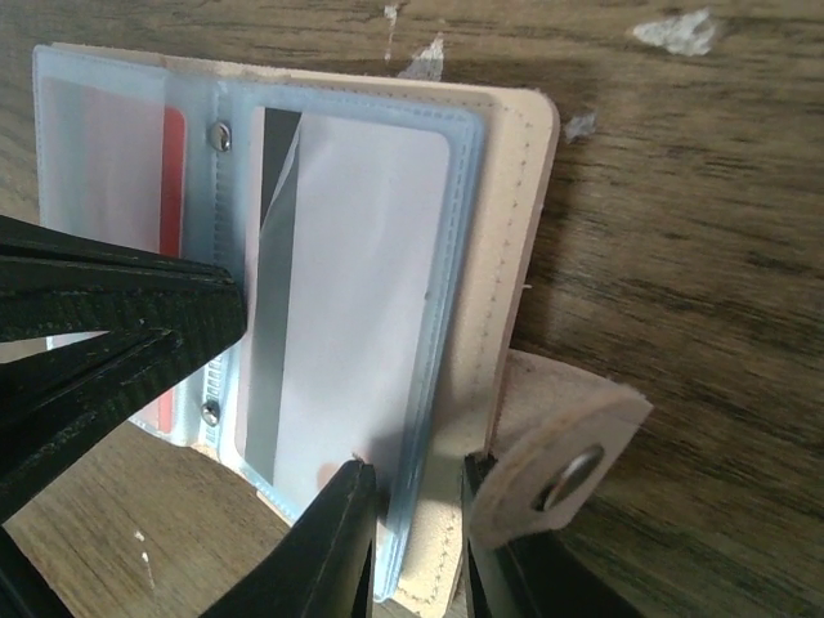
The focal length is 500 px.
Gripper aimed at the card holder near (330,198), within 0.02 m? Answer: no
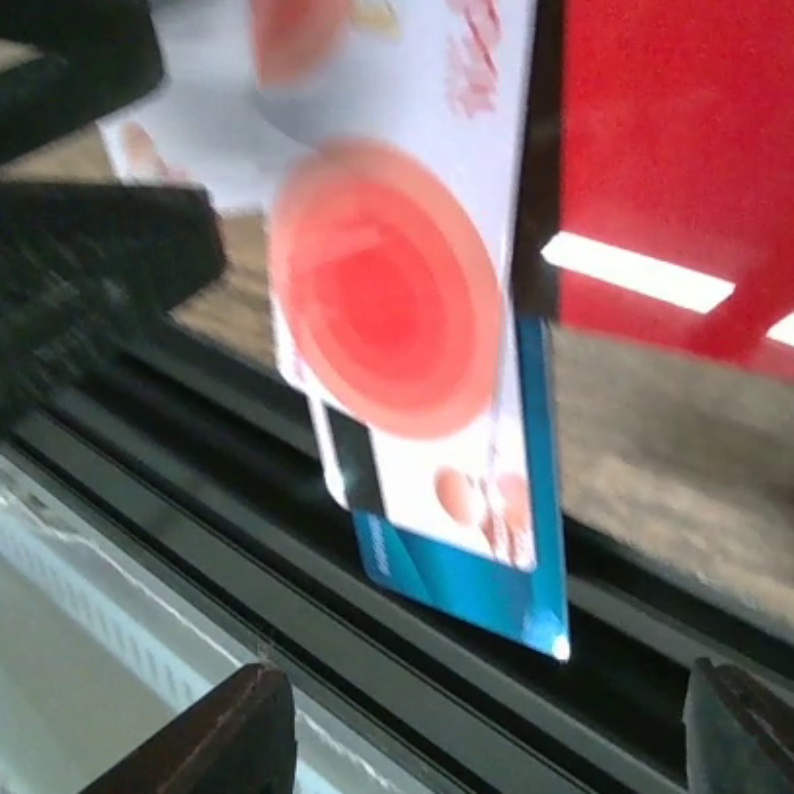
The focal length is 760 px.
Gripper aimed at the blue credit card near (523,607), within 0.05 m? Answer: yes
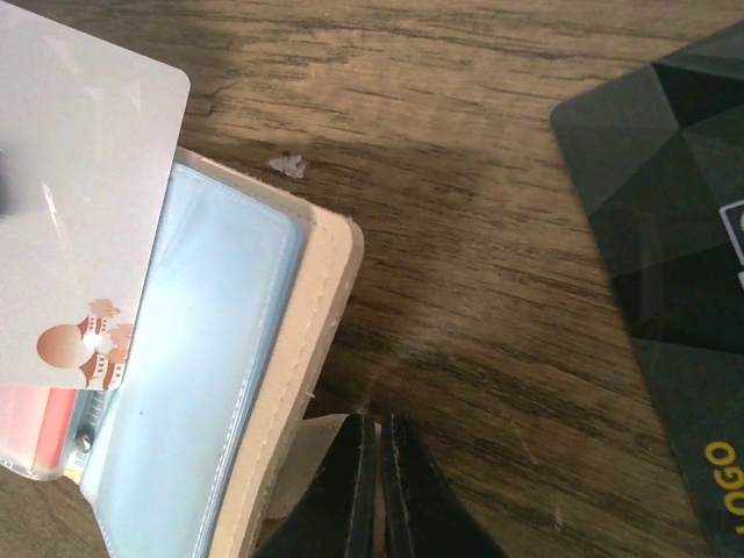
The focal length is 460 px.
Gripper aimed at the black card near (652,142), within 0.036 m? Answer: no
